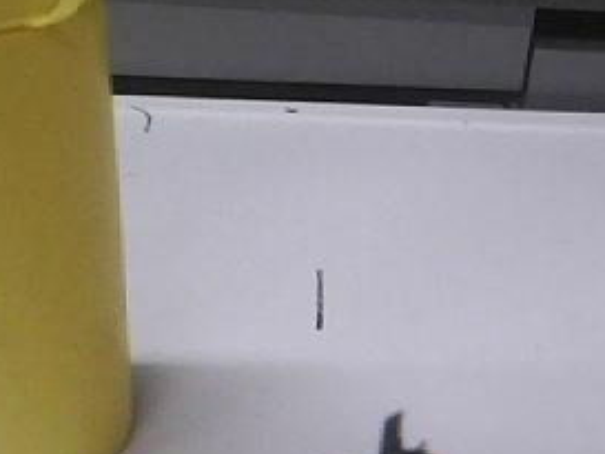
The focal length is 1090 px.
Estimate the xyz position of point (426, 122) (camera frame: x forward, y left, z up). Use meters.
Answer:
(0.522, -0.060, 0.050)

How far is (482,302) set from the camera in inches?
15.90

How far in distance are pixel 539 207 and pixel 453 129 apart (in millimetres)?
75

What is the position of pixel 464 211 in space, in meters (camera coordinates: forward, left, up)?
(0.458, -0.068, 0.007)

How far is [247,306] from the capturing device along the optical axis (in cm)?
39.7

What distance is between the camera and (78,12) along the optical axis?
0.829 ft

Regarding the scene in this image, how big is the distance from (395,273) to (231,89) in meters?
0.17

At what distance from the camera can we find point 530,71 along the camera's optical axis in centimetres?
53.6

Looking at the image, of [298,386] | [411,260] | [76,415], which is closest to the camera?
[76,415]

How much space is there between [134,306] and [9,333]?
0.10 m

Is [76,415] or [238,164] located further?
[238,164]

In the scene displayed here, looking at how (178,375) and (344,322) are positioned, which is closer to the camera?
(178,375)

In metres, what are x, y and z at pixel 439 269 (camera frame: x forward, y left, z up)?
(0.421, -0.053, -0.016)

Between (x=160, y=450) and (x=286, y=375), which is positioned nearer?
(x=160, y=450)

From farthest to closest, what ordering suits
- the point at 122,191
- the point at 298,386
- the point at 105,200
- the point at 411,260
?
the point at 122,191
the point at 411,260
the point at 298,386
the point at 105,200

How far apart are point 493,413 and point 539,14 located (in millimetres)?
240

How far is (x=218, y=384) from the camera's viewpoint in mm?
360

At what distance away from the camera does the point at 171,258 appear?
421 mm

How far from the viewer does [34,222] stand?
0.913ft

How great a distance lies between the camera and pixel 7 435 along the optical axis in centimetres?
30.6

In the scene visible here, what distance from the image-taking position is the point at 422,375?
367 millimetres

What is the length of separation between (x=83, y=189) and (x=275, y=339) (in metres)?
0.12
